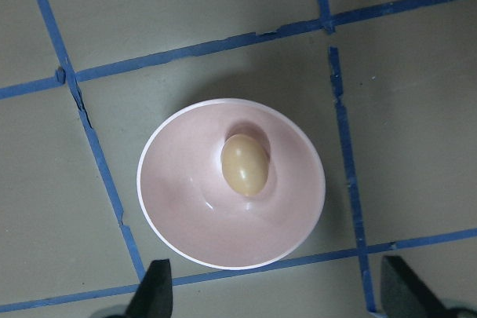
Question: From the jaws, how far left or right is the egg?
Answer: Left 1.3 centimeters

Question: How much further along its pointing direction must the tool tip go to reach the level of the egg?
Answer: 15.8 centimeters

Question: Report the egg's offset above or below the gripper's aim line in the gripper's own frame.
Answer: Up 2.5 centimeters

